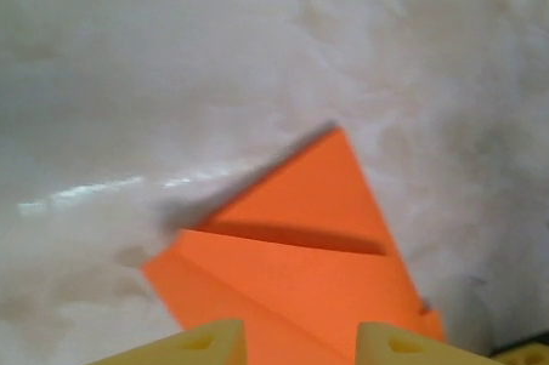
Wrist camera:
- Relative to my fingertips, how far to the side is the orange paper at column 294, row 263 (mm)?
- Left 3 millimeters
- fingertips to the orange paper at column 294, row 263, forward component along the approach axis only (mm)?
- 84 millimeters
